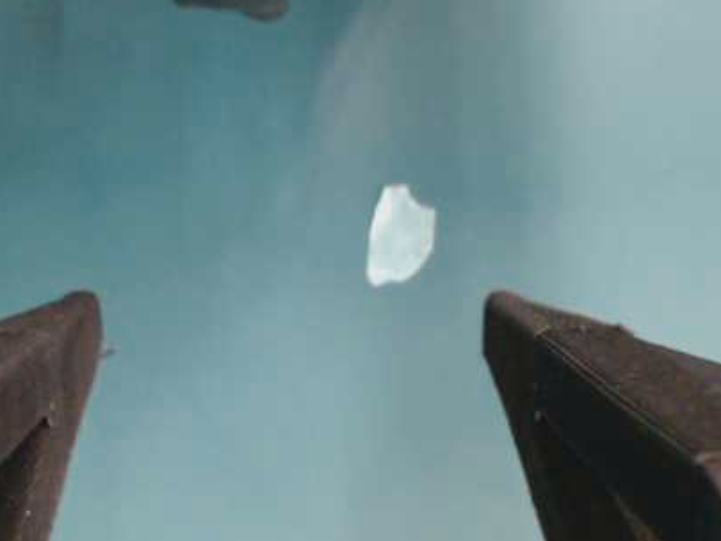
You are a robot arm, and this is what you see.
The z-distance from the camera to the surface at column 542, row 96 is 21.2 cm.
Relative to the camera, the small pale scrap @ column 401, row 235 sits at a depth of 21.0 cm.
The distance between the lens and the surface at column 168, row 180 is 20.8 cm.
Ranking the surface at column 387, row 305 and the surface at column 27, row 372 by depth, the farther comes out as the surface at column 387, row 305.
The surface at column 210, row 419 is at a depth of 20.7 cm.
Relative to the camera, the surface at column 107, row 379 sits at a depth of 20.7 cm.
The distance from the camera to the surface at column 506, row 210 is 21.1 cm.
